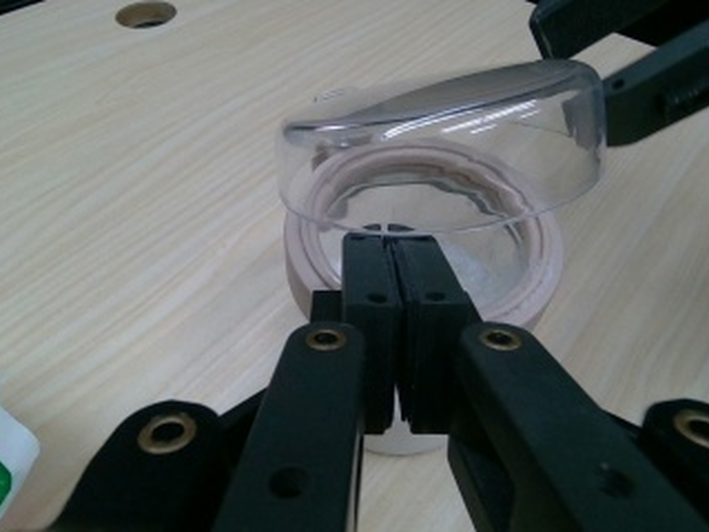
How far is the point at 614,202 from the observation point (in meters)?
0.278

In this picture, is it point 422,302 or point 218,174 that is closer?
point 422,302

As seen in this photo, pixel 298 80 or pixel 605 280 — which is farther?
pixel 298 80

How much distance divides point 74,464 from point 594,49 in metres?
0.439

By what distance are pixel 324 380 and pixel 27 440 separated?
11.1 centimetres

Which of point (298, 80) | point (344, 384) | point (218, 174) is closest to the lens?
point (344, 384)

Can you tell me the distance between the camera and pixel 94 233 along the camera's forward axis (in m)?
0.253

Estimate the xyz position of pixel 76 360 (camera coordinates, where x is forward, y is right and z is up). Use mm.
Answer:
(210, -122, -41)

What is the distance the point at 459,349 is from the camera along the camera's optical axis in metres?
0.075

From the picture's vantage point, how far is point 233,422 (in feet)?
0.222

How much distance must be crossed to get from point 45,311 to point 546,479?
0.788ft

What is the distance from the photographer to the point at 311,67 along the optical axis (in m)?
0.357

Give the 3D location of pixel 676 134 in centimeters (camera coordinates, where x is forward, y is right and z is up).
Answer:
(31.9, 21.5, 8.8)

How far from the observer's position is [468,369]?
0.232 feet

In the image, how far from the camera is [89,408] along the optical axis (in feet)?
0.644

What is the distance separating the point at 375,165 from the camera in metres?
0.121

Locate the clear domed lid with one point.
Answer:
(448, 142)

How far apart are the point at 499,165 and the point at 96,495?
100mm

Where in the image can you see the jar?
[537,260]
